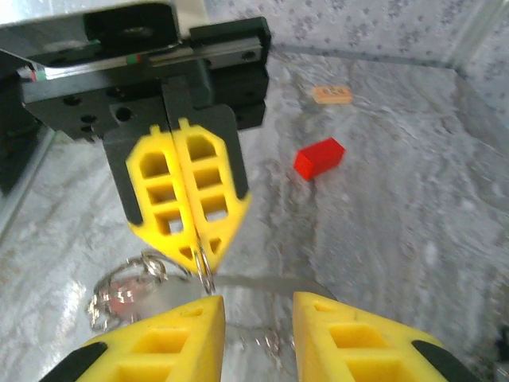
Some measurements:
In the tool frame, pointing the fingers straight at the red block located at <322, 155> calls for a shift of 84 millimeters to the right and 53 millimeters down.
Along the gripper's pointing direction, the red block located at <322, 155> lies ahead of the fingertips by 301 millimeters.
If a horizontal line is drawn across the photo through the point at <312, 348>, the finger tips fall above it.
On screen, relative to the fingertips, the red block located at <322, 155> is higher.
